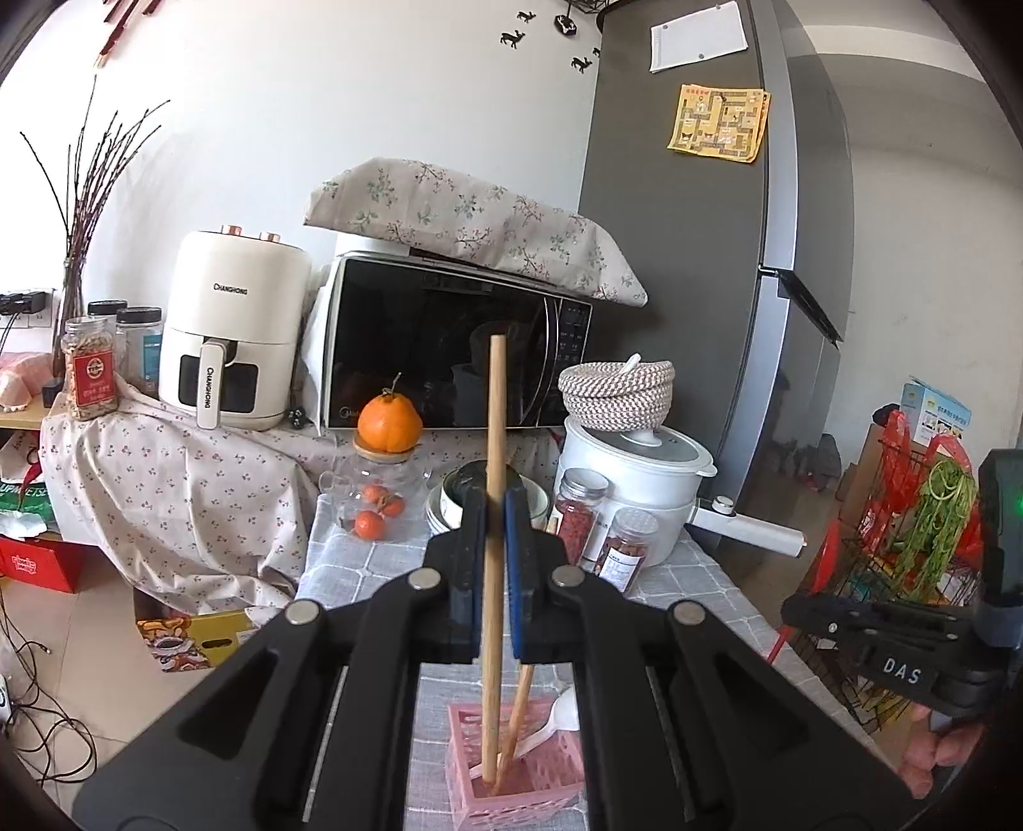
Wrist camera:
<question>Does the squash at pixel (389, 425) miss out on being the less distant of it and the wooden chopstick at pixel (495, 682) from the lens?</question>
<answer>yes</answer>
<question>If y coordinates were measured upward from the bottom edge of the photo, which of the wooden chopstick at pixel (495, 682) or the squash at pixel (389, 425) would have the smaller y?</question>
<answer>the wooden chopstick</answer>
<question>Viewed upside down, would the squash at pixel (389, 425) look higher in the photo than the wooden chopstick at pixel (495, 682)?</question>
<answer>no</answer>
